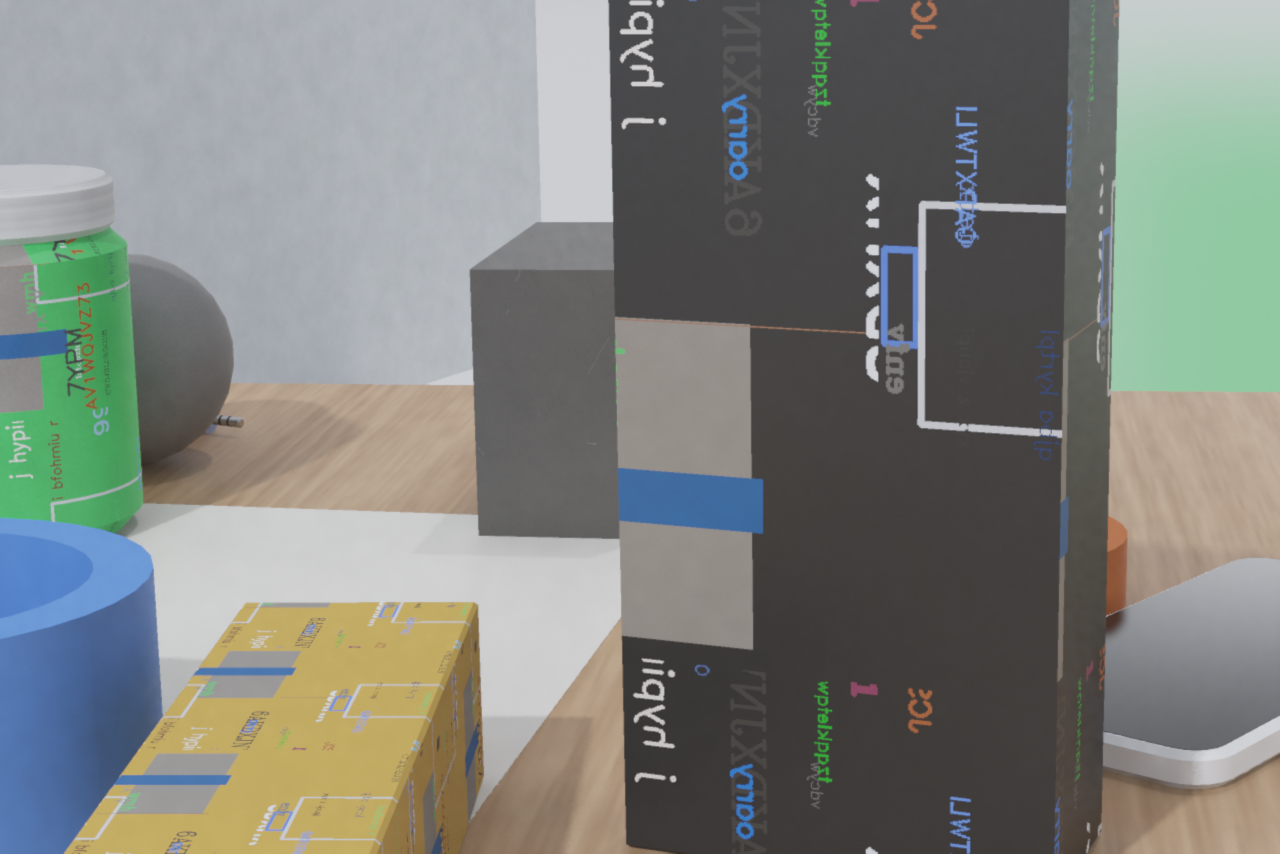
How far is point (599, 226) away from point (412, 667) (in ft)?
1.051

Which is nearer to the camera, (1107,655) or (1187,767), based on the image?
(1187,767)

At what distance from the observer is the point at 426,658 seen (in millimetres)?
475

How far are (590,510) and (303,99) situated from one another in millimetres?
4553

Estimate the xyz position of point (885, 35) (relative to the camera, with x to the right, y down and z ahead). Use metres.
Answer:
(0.042, -0.066, 0.430)

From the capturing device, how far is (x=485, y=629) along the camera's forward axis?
2.042 ft

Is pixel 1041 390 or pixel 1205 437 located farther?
pixel 1205 437

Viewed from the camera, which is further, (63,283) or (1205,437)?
(1205,437)

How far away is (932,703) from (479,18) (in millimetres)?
5328

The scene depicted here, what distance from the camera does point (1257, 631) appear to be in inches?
22.92

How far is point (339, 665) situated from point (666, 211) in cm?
10.5

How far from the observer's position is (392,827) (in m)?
0.399

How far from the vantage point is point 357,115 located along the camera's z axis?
17.440ft

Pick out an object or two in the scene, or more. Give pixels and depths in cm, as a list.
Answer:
- phone [1196,679]: 54.9 cm

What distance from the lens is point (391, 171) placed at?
17.846 ft

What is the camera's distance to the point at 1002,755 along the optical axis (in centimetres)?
44.9

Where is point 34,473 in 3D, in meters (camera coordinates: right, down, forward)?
(-0.165, 0.013, 0.689)

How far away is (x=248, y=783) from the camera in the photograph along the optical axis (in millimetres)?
412
